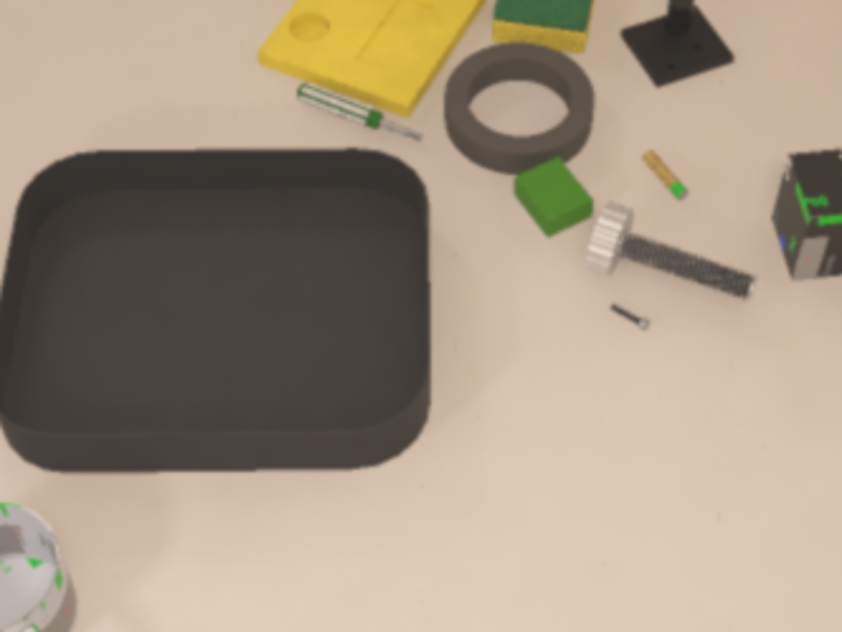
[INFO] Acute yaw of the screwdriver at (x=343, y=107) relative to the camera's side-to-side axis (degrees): 28
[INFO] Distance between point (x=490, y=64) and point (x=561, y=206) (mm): 141
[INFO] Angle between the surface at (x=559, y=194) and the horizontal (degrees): 0
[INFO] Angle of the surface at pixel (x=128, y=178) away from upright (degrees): 2
